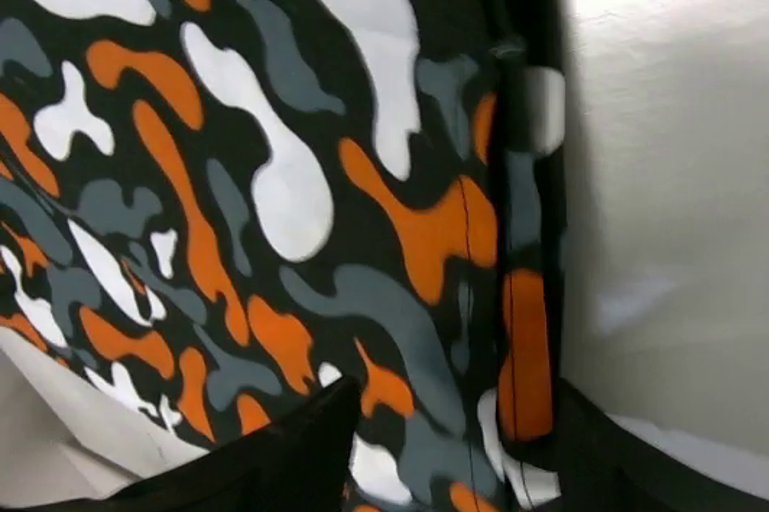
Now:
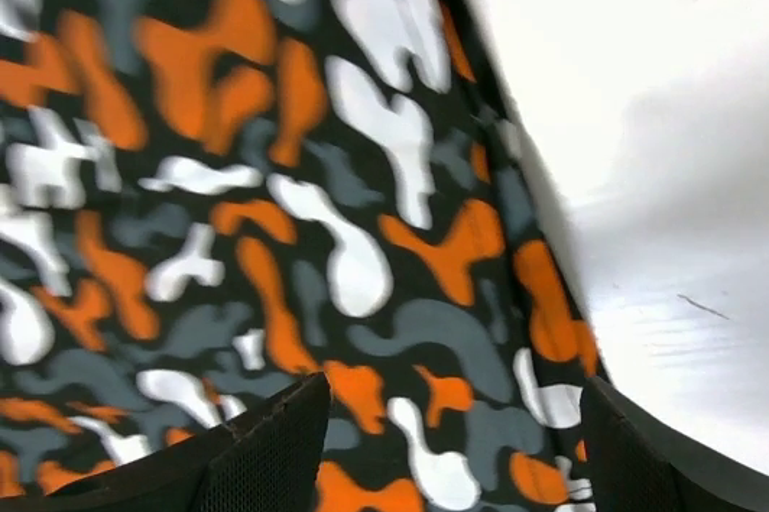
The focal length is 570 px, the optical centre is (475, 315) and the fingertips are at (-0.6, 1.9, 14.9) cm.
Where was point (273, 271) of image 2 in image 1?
[178, 160]
